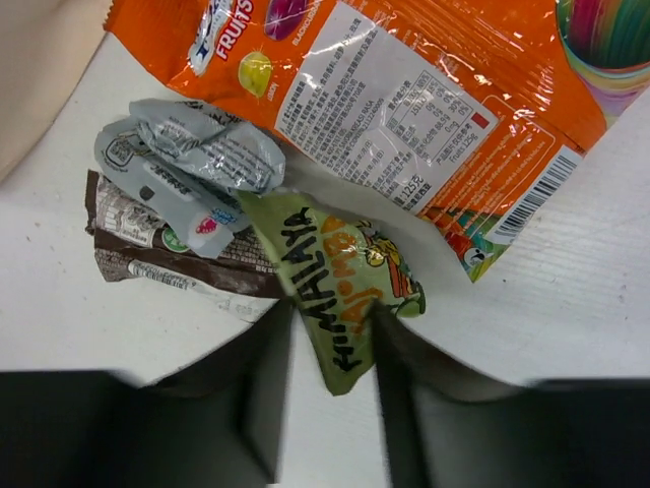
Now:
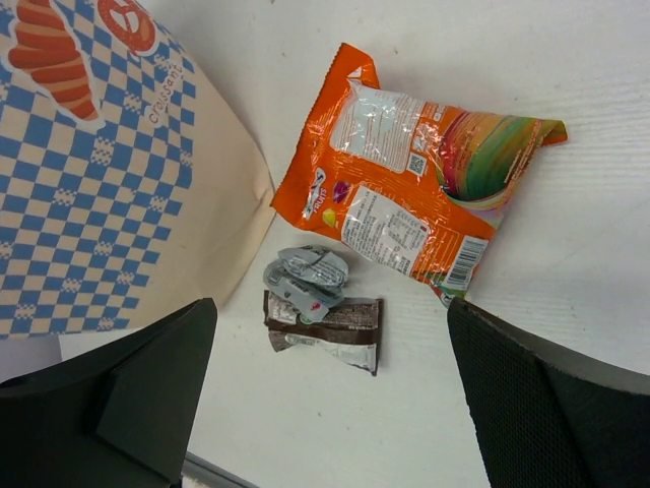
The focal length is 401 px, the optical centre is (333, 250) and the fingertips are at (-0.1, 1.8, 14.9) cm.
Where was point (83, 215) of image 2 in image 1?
out of view
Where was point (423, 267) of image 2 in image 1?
[456, 201]
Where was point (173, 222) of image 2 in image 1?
out of view
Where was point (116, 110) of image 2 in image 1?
out of view
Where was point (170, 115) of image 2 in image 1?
out of view
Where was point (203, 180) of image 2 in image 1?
out of view
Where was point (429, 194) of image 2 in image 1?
[522, 45]
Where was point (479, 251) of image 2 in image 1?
[565, 178]
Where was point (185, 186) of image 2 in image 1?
out of view
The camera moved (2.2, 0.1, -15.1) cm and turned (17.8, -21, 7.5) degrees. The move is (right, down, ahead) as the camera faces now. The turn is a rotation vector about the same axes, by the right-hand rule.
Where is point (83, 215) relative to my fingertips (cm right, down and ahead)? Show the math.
Match in image 1: out of view, so can't triangulate
Depth by eye ≈ 27.2 cm
Right of the camera = (x - centre x) × depth / focal length = (83 - 333) × 27.2 / 401 = -17.0 cm
Down from the camera = (y - centre y) × depth / focal length = (215 - 250) × 27.2 / 401 = -2.4 cm
Offset = (right, down, depth) - fingertips = (-17.0, -2.4, 27.2) - (-0.1, 1.8, 14.9) = (-16.9, -4.2, 12.3) cm
Would closing now pinch that exact spot? no
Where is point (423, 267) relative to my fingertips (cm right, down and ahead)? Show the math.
Match in image 1: (456, 201)
Lens distortion: small
With the camera's turn undone = (456, 201) rotated by (-17.8, 21, -7.5) degrees = (648, 300)
Shift in x = 648 - 423 = 225 px
Pixels from centre = 648 - 333 = 315 px
Depth = (focal length × move right - pixels from centre × move ahead) / shift = (401 × 2.2 - 315 × (-15.1)) / 225 = (882.2 - (-4756.5)) / 225 = 5638.7 / 225 = 25.1 cm
Right of the camera = (x - centre x) × depth / focal length = (423 - 333) × 25.1 / 401 = 5.6 cm
Down from the camera = (y - centre y) × depth / focal length = (267 - 250) × 25.1 / 401 = 1.1 cm
Offset = (right, down, depth) - fingertips = (5.6, 1.1, 25.1) - (-0.1, 1.8, 14.9) = (5.7, -0.7, 10.2) cm
Would closing now pinch that exact spot? no
